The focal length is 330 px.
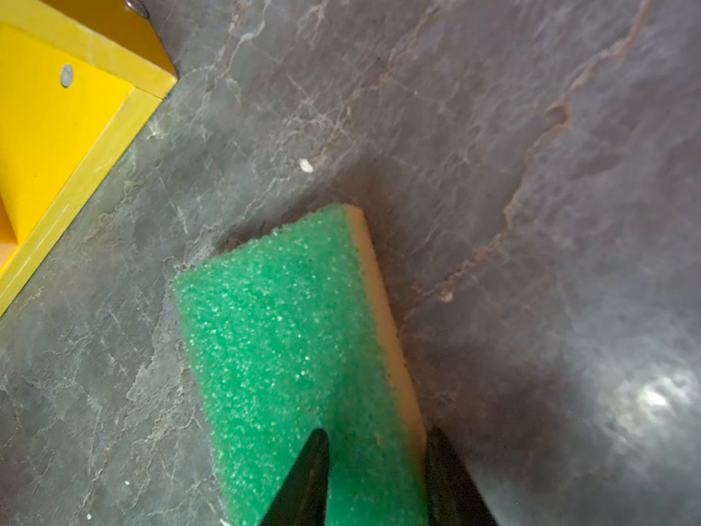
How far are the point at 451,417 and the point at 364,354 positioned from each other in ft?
0.123

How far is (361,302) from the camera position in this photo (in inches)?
3.39

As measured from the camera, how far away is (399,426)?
3.26 inches

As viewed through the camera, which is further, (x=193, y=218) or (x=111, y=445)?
(x=111, y=445)

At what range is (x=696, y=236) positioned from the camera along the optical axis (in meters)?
0.073

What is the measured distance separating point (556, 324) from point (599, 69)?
2.51 inches

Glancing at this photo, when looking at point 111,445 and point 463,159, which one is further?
point 111,445

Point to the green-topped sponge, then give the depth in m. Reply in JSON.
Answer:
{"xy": [286, 322], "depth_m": 0.094}

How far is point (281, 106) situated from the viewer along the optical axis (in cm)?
12.2

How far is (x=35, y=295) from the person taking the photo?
19.4 centimetres

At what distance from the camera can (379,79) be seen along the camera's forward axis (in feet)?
0.348

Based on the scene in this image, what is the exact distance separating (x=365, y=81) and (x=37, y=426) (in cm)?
24.6

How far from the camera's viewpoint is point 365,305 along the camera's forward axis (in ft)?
0.282

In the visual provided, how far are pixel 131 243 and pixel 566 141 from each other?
178 millimetres

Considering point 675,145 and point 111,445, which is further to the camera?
point 111,445

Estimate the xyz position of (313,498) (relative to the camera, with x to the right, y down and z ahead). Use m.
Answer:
(-0.008, 0.048, 0.072)

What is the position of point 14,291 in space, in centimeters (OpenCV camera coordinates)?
(-18.9, 1.5, 19.8)

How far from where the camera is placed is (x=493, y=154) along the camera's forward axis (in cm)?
9.2
